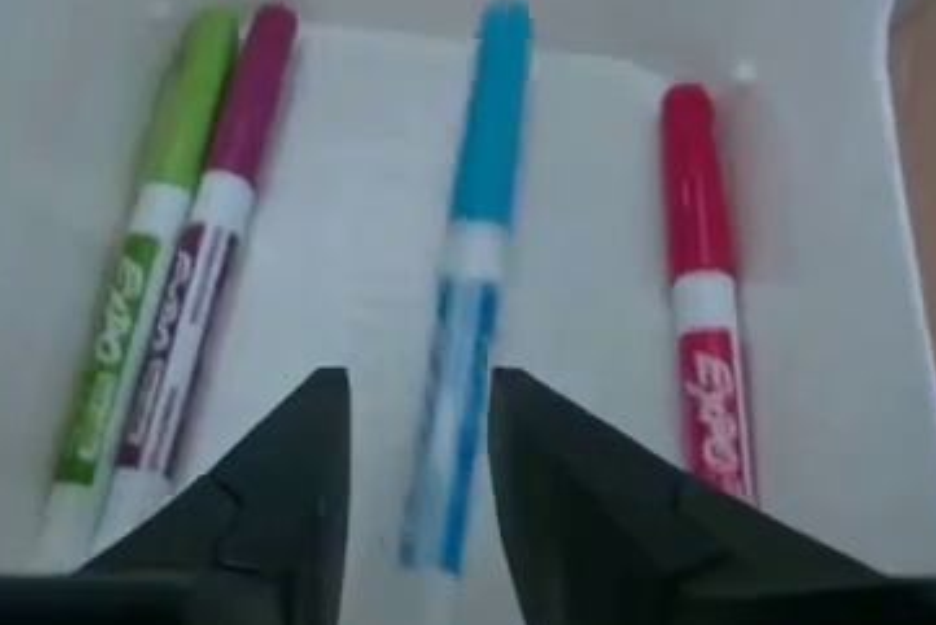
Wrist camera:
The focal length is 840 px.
Were the light green marker @ 136,294 dragged directly toward the gripper, would it drift right or left in this view? Answer: right
If the aim is to nudge the blue marker @ 470,283 so it ends up nearer the red marker @ 701,283, should the gripper contact the blue marker @ 470,283 on its left or right side from the camera's perspective? Answer: left
After rotating the frame by 180°, which direction from the blue marker @ 470,283, right or left, would you look to find the light green marker @ 136,294? Answer: right
To set a sponge in the same half of the image as the purple marker @ 206,242, should the robot put it in the left or right half? Answer: left
If the arm swaps the places of the red marker @ 701,283 and the purple marker @ 206,242, which way does the purple marker @ 206,242 travel in the image, right or left? Answer: right
